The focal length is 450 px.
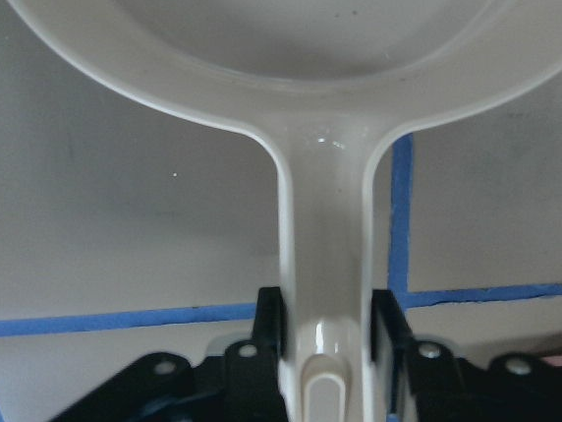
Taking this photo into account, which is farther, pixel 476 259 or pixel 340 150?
pixel 476 259

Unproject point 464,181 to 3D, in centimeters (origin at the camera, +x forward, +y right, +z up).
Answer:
(22.3, 9.1, 1.5)

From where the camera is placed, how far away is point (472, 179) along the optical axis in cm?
22.3

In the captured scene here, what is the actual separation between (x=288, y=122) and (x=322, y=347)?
79 millimetres

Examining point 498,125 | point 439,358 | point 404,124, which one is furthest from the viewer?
point 498,125

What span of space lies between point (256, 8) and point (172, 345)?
174mm

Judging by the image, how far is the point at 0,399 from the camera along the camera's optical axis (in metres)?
0.255

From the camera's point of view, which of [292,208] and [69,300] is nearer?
[292,208]

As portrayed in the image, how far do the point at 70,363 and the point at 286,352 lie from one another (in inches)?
6.09

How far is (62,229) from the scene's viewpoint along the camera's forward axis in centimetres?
22.7

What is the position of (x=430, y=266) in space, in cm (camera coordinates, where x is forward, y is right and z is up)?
(23.5, 7.8, -2.9)

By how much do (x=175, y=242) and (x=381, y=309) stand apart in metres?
0.127

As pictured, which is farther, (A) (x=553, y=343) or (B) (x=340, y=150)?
(A) (x=553, y=343)

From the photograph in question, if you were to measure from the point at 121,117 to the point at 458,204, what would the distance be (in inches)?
6.63

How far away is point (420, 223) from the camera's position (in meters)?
0.229

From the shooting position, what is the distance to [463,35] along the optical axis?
172 mm

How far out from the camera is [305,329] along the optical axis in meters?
0.156

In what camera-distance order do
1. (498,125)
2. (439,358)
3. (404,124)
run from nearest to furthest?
1. (439,358)
2. (404,124)
3. (498,125)

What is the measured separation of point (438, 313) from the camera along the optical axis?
0.243 m

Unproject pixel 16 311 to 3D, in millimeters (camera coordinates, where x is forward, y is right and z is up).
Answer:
(239, -138, -52)

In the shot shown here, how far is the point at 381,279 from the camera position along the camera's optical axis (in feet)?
0.778

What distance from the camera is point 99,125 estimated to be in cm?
21.4

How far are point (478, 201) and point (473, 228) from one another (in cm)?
1.5
